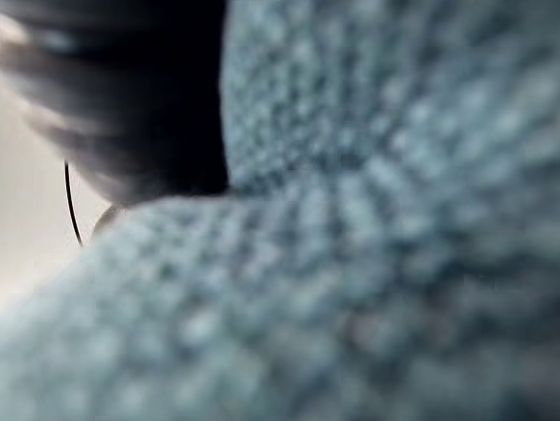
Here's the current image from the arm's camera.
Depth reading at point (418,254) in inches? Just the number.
2.4

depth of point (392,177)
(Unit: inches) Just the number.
2.6

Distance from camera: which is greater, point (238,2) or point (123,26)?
point (238,2)

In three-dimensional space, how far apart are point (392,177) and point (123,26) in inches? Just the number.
2.3

